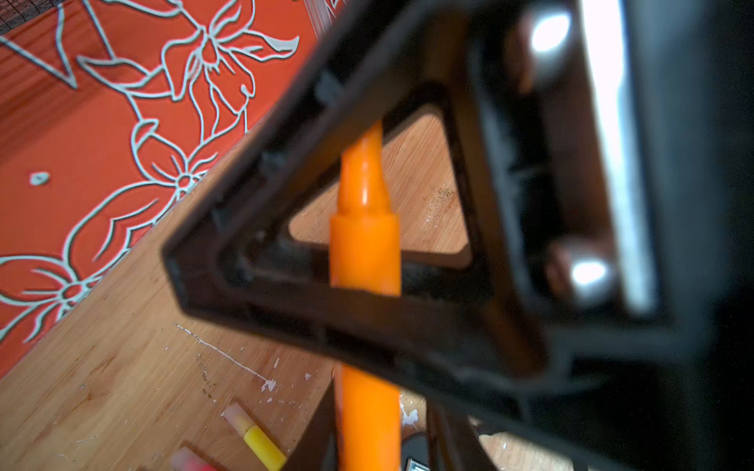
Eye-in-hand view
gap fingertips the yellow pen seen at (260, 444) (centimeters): 25.7
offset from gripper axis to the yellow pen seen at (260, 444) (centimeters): left: 12.0; down: 21.0
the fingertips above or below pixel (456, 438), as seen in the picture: above
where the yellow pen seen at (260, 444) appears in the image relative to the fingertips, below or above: below
